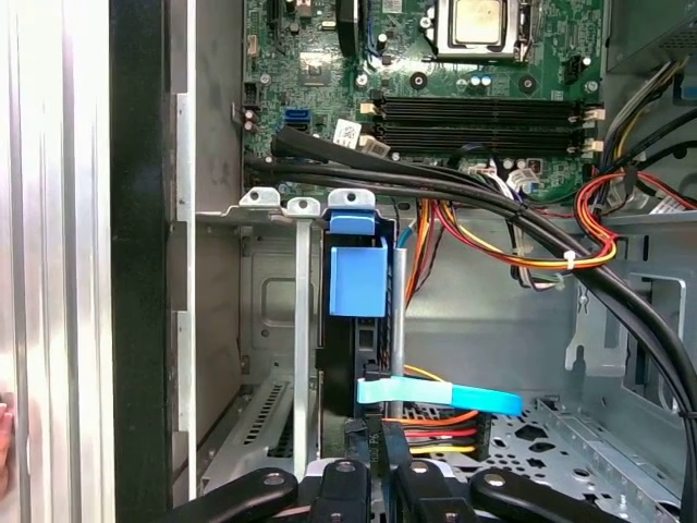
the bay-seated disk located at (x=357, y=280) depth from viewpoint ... 163 millimetres.
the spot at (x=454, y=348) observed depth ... 323 millimetres.
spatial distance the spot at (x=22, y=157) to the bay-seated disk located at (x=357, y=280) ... 302 millimetres.
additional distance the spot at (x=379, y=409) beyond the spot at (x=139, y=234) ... 28 millimetres.
